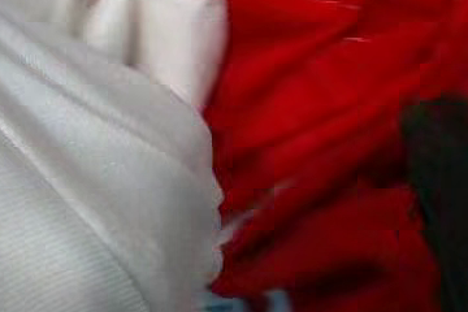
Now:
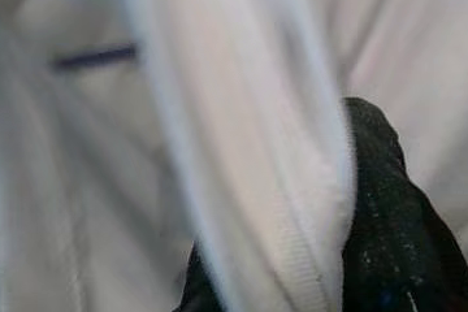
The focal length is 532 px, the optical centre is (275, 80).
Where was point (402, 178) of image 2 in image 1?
on the gripper
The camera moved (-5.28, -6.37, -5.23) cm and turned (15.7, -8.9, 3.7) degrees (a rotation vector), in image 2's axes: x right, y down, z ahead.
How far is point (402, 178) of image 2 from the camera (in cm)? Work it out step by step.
Match in image 1: it moves with the camera, so can't triangulate
Depth by eye ≈ 6.8 cm
